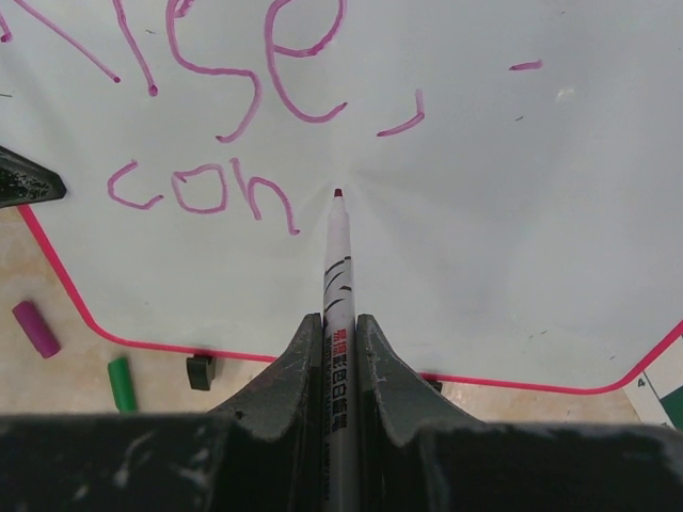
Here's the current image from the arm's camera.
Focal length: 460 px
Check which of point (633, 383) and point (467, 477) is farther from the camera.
Point (633, 383)
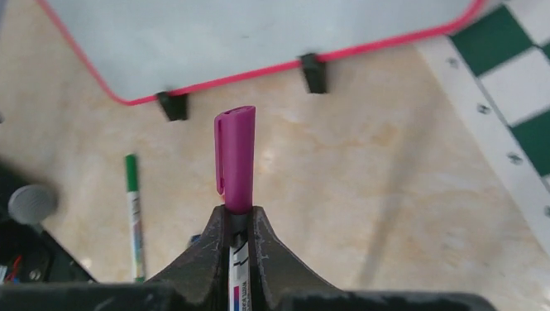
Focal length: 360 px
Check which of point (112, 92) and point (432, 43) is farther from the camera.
Point (112, 92)
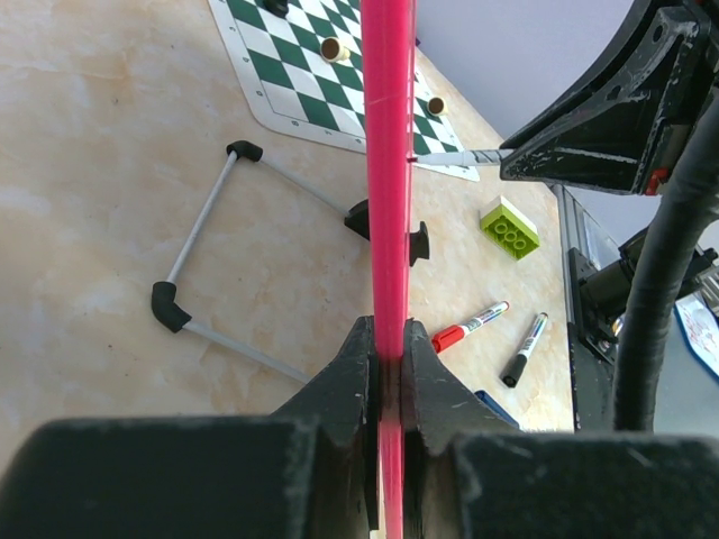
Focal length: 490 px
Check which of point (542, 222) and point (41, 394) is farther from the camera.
Point (542, 222)
